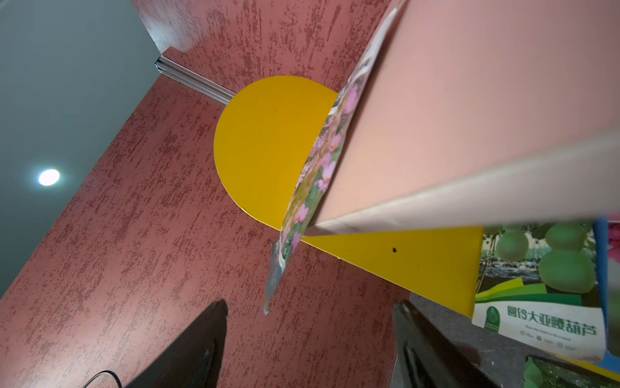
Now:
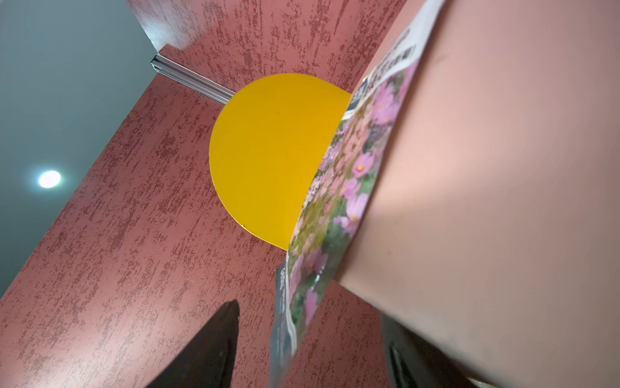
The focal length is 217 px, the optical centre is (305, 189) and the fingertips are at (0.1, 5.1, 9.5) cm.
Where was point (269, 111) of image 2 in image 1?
[267, 109]
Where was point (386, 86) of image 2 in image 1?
[353, 86]
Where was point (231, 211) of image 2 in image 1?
[235, 198]
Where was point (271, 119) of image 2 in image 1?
[268, 116]
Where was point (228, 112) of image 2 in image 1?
[229, 111]
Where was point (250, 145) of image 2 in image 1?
[249, 138]
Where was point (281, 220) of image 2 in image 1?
[277, 204]
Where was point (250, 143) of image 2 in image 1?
[249, 136]
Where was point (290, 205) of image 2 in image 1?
[283, 189]
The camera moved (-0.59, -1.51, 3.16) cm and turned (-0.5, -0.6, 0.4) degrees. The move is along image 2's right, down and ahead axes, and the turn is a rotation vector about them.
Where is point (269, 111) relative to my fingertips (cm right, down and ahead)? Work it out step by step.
Match in image 1: (267, 109)
Lens distortion: small
With the camera's turn undone = (267, 109) rotated by (0.5, 0.6, -0.4) degrees = (269, 107)
Shift in y = 107 − 111 = -4 px, too small to triangulate
Estimated depth ≈ 25.8 cm
Right of the camera ≈ -4.3 cm
Down from the camera ≈ -8.7 cm
Offset = (right, down, depth) − fingertips = (-4.3, -8.7, 25.8) − (0.1, 5.1, 9.5) = (-4.4, -13.8, 16.3) cm
Would closing now pinch that exact spot? no
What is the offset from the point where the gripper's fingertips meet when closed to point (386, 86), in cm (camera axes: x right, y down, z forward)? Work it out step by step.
Match in image 1: (353, 86)
Lens distortion: small
With the camera's turn undone = (353, 86) rotated by (0.5, 0.6, -0.4) degrees = (355, 83)
Shift in x = 355 − 386 = -31 px
Pixels from centre = 355 − 305 = 50 px
Depth = (focal length × move right − pixels from centre × move ahead) ÷ shift = (217 × (-0.59) − 50 × 3.16) ÷ (-31) = (-128.03 − 158) ÷ (-31) = -286.03 ÷ (-31) = 9.2 cm
Right of the camera ≈ 3.4 cm
Down from the camera ≈ -4.1 cm
Offset = (right, down, depth) − fingertips = (3.4, -4.1, 9.2) − (0.1, 5.1, 9.5) = (3.3, -9.2, -0.3) cm
Would closing now pinch that exact spot? no
